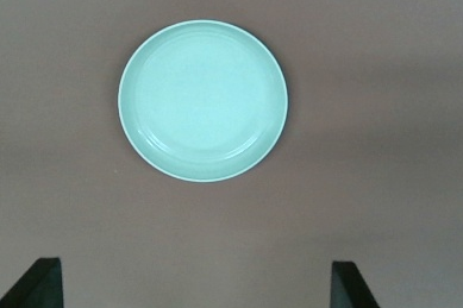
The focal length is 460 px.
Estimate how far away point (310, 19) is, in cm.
54.1
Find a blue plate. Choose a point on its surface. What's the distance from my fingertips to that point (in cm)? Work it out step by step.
Where the fingertips would meet: pixel (201, 271), depth ≈ 16.4 cm
Blue plate: pixel (202, 87), depth ≈ 55.8 cm
Forward = object depth − fingertip depth = 55.8 − 16.4 = 39.4 cm
Right of the fingertips ≈ -2.4 cm
Down from the fingertips ≈ -8.0 cm
Straight-line distance = √(forward² + right² + down²) = √(39.4² + (-2.4)² + (-8.0)²) = 40.3 cm
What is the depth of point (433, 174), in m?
0.60
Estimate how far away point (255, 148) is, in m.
0.57
